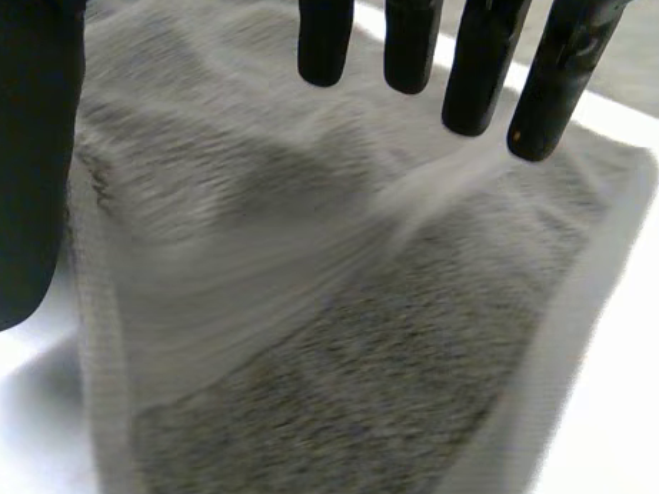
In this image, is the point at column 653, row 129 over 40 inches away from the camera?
no

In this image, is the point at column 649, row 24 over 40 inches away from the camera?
no

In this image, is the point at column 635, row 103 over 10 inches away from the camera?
yes

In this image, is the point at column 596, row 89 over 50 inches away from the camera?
no

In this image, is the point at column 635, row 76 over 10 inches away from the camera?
yes

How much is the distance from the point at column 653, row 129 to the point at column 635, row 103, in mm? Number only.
60

